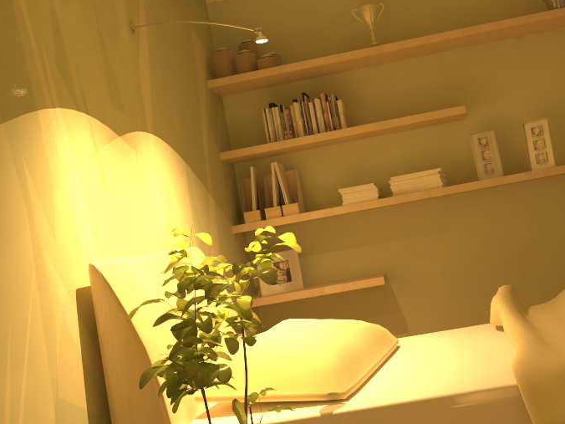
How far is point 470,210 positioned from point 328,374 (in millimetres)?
2179

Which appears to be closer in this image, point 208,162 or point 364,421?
point 364,421

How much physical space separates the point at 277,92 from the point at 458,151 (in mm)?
1085

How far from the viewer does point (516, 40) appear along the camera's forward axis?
13.2 ft

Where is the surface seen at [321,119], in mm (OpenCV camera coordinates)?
(210, -502, 3983)

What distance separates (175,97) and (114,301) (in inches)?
58.3

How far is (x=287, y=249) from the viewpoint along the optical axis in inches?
167

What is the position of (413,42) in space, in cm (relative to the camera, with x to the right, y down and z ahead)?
(69, -89, 383)

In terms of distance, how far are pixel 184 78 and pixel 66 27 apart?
1.25 m

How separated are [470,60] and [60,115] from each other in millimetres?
2582

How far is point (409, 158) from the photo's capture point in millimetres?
4127

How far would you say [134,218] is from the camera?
265 cm

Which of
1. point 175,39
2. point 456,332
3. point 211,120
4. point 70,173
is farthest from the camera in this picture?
point 211,120

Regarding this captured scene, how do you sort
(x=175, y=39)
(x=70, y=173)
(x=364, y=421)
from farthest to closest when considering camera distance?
(x=175, y=39), (x=70, y=173), (x=364, y=421)

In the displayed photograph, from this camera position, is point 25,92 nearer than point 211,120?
Yes

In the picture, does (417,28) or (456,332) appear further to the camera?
(417,28)

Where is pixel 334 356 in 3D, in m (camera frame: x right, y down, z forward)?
(0.16, 0.43, 2.22)

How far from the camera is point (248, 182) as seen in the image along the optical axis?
424 cm

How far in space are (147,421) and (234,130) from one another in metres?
2.44

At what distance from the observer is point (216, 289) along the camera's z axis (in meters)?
1.47

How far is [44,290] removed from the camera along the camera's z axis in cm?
196

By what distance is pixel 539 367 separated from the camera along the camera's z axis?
1901mm

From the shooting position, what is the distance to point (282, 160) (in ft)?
14.0
